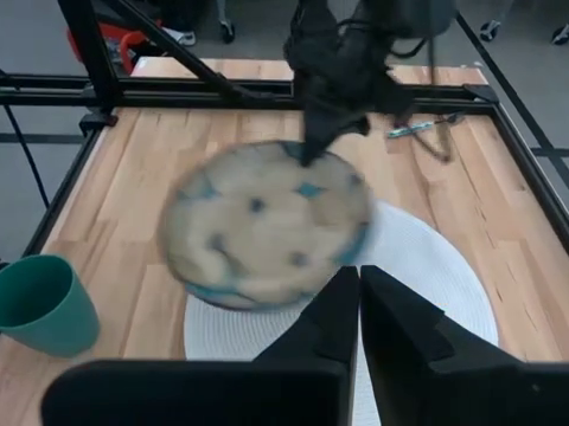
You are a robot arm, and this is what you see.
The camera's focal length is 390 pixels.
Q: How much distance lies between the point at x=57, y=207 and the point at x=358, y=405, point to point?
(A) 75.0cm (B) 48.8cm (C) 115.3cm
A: (B) 48.8cm
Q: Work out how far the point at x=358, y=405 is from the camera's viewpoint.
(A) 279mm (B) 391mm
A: (B) 391mm
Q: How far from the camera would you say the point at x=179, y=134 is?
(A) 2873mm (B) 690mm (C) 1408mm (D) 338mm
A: (B) 690mm
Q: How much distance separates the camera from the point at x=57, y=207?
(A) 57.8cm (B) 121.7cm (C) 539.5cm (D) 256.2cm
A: (A) 57.8cm
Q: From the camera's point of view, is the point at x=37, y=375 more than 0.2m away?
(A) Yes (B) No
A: (A) Yes
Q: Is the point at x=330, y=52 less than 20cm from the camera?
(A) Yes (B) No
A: (B) No
